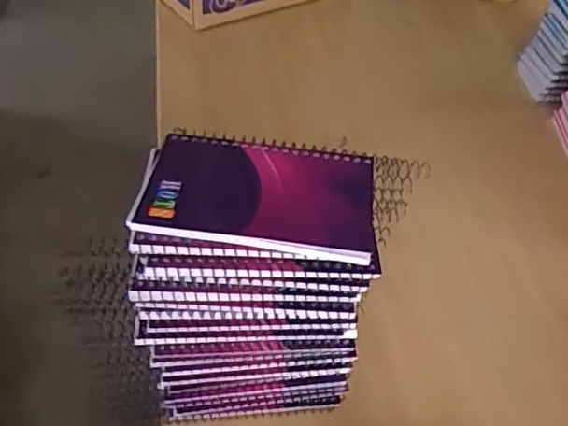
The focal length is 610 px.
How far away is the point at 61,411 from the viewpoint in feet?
4.66

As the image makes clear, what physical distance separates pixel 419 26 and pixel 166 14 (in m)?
0.41

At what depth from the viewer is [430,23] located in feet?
3.34

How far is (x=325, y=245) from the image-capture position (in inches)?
12.51

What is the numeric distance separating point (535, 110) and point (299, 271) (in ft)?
2.07

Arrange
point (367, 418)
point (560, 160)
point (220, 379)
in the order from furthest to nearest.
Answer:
point (560, 160)
point (367, 418)
point (220, 379)

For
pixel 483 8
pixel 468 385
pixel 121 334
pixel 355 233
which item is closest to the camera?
pixel 355 233

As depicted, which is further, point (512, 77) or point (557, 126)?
point (512, 77)

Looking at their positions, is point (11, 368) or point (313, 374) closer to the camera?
point (313, 374)

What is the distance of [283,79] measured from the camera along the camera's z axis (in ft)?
3.29

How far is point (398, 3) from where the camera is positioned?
1031 millimetres

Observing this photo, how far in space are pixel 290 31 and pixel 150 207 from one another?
0.74 meters

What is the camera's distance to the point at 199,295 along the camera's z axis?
34.9cm

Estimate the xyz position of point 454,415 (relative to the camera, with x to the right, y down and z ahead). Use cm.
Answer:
(14.0, 16.6, 50.0)

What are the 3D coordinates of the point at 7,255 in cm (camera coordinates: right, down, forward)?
(-75.5, 11.6, 166.0)

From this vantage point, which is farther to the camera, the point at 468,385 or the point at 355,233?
the point at 468,385

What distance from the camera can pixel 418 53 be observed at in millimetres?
1007

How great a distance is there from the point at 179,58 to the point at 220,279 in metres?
0.74

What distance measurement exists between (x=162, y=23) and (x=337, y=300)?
770 mm

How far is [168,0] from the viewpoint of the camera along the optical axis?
93.9 centimetres

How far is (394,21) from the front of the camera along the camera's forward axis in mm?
1023

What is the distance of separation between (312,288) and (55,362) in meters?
1.29

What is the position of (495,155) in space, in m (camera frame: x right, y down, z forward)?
(0.275, -0.075, 0.792)
